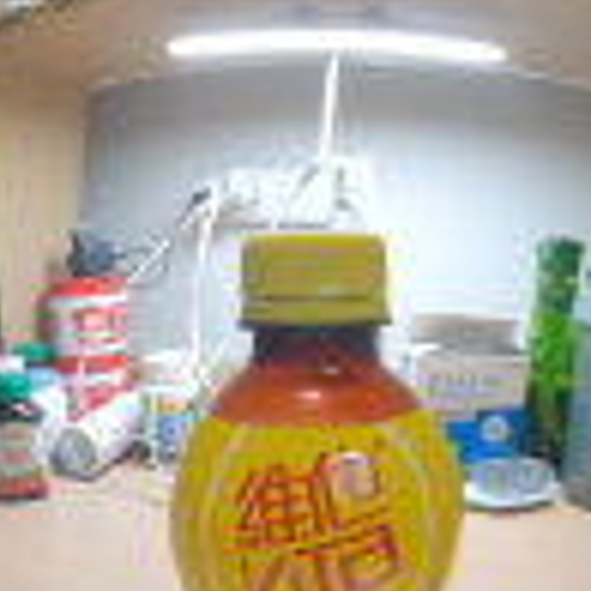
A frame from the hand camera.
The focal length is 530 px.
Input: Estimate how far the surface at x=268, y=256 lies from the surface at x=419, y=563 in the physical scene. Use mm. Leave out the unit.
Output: 56
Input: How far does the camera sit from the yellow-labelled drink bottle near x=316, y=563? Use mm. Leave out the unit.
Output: 70
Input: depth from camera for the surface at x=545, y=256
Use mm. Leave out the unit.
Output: 503
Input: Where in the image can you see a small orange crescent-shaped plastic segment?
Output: no small orange crescent-shaped plastic segment visible
